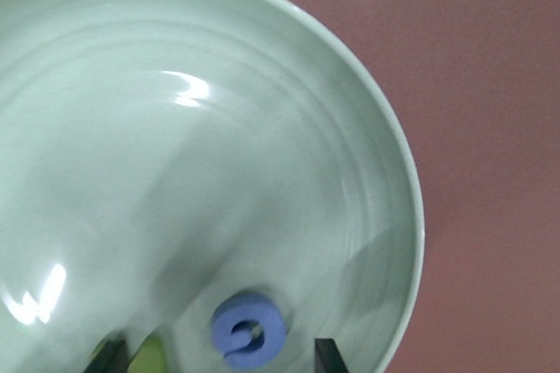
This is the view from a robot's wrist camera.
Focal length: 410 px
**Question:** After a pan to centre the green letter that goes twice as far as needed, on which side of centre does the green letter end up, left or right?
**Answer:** right

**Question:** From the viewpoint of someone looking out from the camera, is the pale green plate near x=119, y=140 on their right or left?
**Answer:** left

